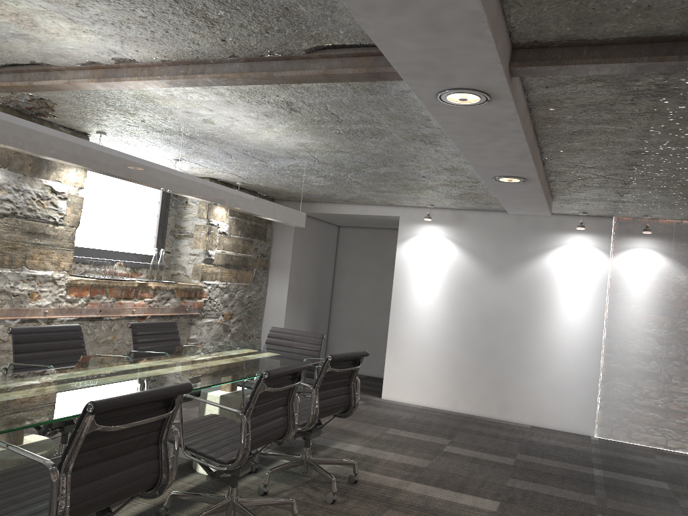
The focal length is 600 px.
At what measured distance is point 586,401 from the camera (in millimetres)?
5821

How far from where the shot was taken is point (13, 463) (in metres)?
2.19

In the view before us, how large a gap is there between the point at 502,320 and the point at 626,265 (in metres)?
2.75

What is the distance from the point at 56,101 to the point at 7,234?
991 mm

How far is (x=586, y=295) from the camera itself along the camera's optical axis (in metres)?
5.89

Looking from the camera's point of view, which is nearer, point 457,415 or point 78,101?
point 78,101

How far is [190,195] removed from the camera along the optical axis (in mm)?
3212

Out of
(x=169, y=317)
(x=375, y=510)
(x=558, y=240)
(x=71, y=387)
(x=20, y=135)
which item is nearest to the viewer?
(x=20, y=135)

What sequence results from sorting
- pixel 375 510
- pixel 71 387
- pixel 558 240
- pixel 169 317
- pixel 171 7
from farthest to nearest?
1. pixel 558 240
2. pixel 169 317
3. pixel 375 510
4. pixel 71 387
5. pixel 171 7

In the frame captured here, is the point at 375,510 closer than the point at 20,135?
No

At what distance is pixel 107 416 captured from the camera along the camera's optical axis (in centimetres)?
186

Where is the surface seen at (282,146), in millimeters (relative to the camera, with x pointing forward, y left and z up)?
(4187, 432, 781)

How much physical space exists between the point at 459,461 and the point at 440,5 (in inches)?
144

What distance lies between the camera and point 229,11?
81.5 inches

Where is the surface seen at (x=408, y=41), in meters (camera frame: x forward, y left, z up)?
(1.83, -0.20, 0.67)

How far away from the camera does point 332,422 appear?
17.3ft

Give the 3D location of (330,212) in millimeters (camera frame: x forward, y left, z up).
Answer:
(6970, 153, 531)

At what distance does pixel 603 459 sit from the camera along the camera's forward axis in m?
4.03

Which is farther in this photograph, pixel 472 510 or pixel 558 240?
pixel 558 240

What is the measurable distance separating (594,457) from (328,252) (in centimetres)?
427

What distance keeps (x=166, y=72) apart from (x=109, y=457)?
1.66 meters

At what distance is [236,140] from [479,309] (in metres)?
3.33

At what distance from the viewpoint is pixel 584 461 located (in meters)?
4.84
